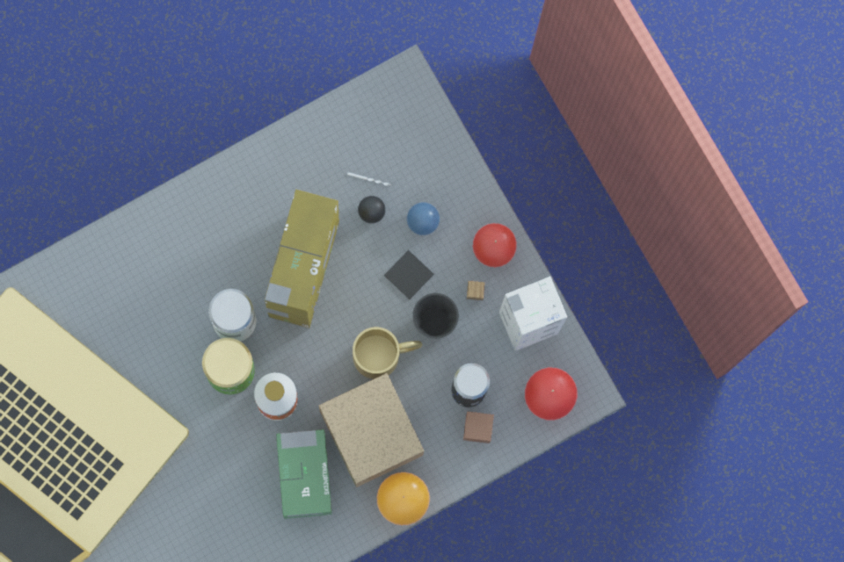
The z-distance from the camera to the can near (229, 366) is 4.21 m.
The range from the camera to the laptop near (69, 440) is 4.29 m.
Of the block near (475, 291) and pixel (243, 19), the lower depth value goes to the block near (475, 291).
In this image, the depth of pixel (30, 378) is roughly 4.30 m.
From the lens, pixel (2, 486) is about 4.26 m away.
